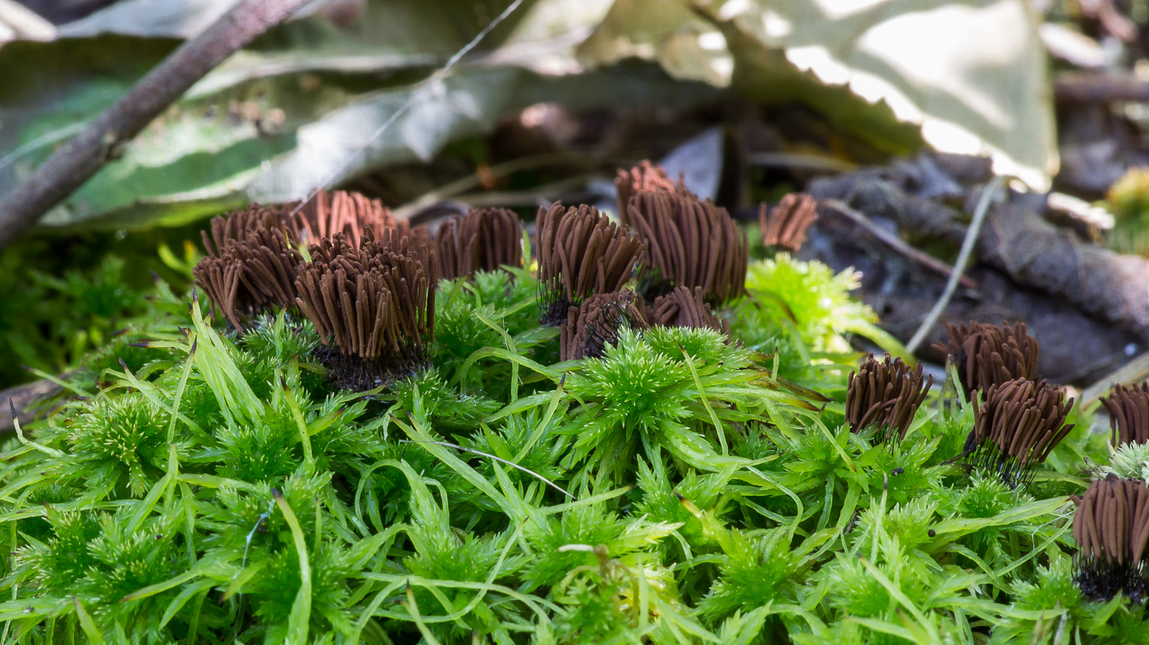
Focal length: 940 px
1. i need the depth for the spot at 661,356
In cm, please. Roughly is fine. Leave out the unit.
9
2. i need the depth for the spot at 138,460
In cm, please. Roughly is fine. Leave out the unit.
9
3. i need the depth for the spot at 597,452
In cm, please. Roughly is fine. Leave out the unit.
10
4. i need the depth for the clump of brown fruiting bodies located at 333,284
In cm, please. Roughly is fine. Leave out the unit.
9
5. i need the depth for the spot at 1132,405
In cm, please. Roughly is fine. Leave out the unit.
10
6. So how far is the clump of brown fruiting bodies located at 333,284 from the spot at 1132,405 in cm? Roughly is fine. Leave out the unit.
9
